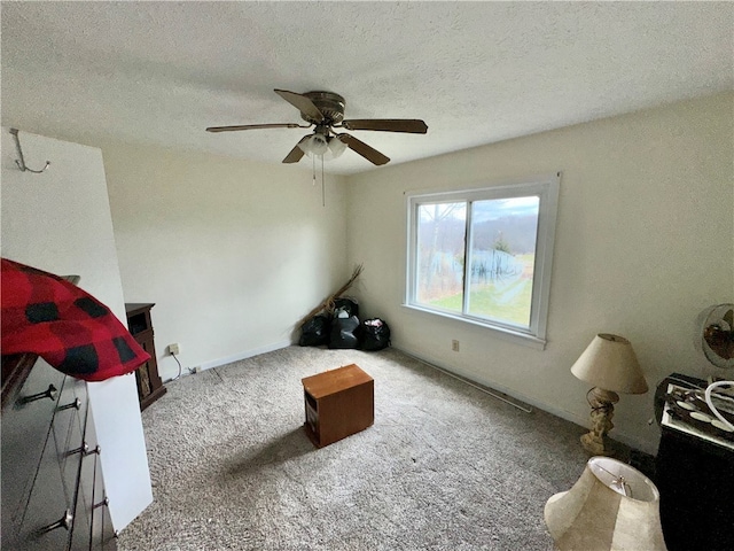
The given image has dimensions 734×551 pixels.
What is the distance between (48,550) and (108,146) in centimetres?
285

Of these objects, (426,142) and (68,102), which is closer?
(68,102)

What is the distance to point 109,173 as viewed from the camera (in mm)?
2416

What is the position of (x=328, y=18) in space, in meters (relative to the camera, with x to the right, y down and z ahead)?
(-0.13, -0.88, 1.00)

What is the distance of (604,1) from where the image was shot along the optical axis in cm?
92

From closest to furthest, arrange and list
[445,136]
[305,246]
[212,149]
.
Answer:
[445,136] → [212,149] → [305,246]

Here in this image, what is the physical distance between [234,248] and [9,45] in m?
2.11

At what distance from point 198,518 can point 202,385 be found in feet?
4.82

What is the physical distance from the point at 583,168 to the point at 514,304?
115 centimetres

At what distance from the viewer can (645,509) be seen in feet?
2.31

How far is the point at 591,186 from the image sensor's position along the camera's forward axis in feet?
6.50

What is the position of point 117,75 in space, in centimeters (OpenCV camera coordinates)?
(-117, -93, 136)

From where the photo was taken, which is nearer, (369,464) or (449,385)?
(369,464)

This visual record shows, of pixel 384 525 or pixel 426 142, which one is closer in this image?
pixel 384 525

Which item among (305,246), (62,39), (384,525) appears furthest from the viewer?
(305,246)

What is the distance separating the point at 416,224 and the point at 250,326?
2.24 m

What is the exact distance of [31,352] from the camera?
1.86 ft

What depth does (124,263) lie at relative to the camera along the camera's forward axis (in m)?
2.55

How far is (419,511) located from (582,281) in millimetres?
1827

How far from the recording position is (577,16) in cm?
98

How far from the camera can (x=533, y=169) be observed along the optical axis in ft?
7.38

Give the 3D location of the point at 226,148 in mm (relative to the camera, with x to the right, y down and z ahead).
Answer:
(-1274, -1149, 2635)

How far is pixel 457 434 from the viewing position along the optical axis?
6.89ft
